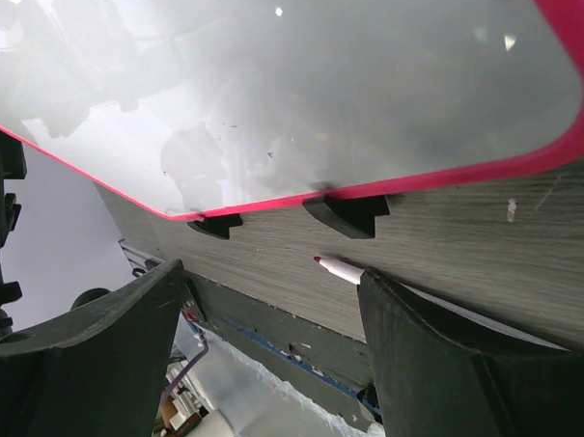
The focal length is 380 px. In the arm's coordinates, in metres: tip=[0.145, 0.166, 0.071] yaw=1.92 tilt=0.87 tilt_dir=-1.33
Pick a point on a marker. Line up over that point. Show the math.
Marker: pixel (338, 268)
Going straight down, the gripper lands at: (365, 208)
Offset right in the picture ≈ -0.003 m
Offset up in the picture ≈ -0.044 m
Picture right, in the arm's axes = (cos(yaw), sin(yaw)) = (cos(1.92), sin(1.92)) = (-0.342, 0.940)
Picture up, in the arm's axes = (-sin(yaw), cos(yaw)) = (-0.940, -0.342)
Move = offset right × picture right + offset up × picture up = -0.003 × (-0.342, 0.940) + (-0.044) × (-0.940, -0.342) = (0.042, 0.012) m
Goal = tip + move = (0.145, 0.166) + (0.042, 0.012) = (0.187, 0.178) m
Length of the move = √(0.042² + 0.012²) = 0.044 m
Lined up before the move (within 0.02 m)? 0.044 ≥ 0.02, so no
